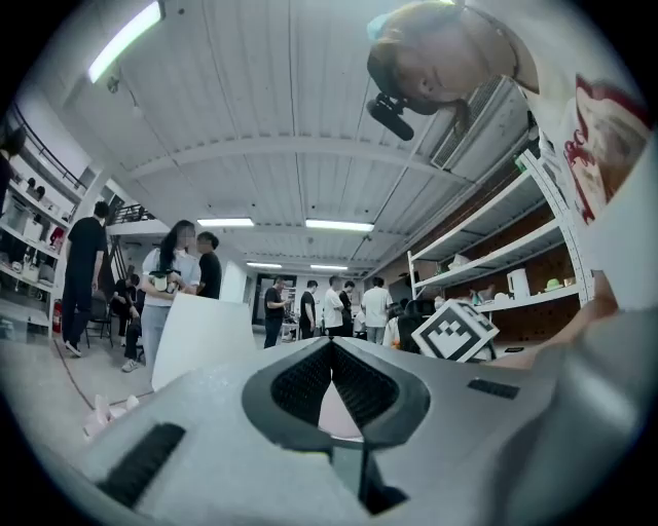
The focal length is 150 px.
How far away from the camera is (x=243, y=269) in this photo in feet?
18.180

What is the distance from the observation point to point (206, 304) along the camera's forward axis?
0.219m

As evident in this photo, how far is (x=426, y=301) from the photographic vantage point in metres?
1.387

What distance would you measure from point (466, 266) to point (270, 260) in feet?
17.830

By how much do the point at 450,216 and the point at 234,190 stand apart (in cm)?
387.4

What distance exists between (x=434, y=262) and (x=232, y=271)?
19.176ft

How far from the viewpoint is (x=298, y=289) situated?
5.653 metres

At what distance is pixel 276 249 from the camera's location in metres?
4.983

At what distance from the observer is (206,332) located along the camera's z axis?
0.667ft

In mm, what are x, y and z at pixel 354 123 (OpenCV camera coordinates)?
(287, -1609, 1433)

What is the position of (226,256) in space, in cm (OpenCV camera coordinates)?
(-340.7, -19.5, 460.4)

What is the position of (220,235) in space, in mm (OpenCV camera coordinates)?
(-3231, -787, 4028)

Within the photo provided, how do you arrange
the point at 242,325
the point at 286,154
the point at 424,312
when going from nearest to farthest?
the point at 242,325 < the point at 424,312 < the point at 286,154

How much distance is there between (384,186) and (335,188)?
811 millimetres

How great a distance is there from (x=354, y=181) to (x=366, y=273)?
12.813 ft

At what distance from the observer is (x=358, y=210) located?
9.795 ft

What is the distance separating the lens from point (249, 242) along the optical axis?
14.827ft

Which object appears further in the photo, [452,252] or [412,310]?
[452,252]

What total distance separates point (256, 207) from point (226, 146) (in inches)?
57.82

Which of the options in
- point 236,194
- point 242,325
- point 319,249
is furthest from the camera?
point 319,249

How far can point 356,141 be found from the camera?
162.3cm

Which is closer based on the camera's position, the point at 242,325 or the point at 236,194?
the point at 242,325

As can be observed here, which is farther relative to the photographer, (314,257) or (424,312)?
(314,257)
